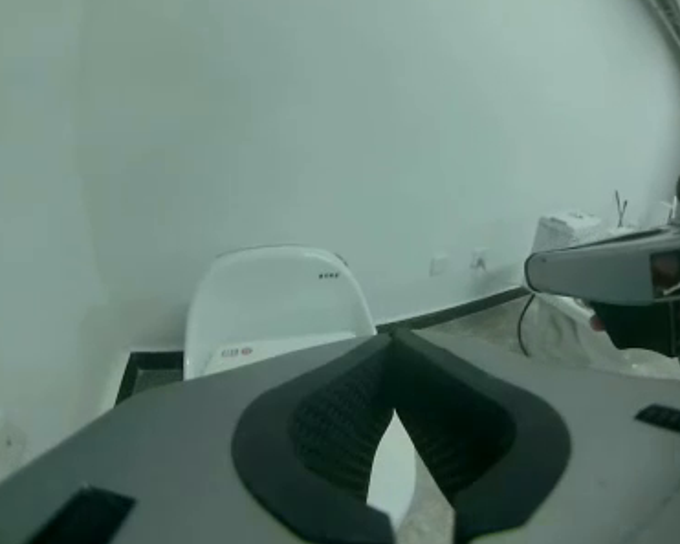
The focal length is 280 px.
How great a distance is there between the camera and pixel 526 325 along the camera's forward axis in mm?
1059

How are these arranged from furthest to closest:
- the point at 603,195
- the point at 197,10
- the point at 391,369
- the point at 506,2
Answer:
the point at 603,195 → the point at 506,2 → the point at 197,10 → the point at 391,369

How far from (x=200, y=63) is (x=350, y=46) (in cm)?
40.8

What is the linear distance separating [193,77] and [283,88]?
236mm

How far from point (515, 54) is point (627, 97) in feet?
4.217

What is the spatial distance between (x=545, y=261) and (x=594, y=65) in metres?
1.730

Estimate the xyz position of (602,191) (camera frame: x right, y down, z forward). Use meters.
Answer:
(1.711, -0.441, 1.273)

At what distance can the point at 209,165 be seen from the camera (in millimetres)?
690

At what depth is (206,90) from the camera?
58.6cm

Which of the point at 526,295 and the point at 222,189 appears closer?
the point at 222,189

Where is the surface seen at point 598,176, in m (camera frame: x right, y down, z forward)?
(1.600, -0.513, 1.194)

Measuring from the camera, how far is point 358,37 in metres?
0.591

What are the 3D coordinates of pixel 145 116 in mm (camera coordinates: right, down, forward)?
(-516, -362, 578)

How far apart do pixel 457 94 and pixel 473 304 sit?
993 mm

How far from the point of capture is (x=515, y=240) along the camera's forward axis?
1183 millimetres

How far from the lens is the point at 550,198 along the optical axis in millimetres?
1126

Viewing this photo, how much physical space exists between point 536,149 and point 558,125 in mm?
204

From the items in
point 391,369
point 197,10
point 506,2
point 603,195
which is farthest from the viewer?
point 603,195

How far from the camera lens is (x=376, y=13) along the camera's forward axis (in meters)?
0.561

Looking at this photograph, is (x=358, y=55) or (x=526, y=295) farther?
(x=526, y=295)

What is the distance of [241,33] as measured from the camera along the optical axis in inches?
20.82

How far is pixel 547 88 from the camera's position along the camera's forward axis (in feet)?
2.655

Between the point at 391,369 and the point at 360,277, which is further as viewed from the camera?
the point at 360,277
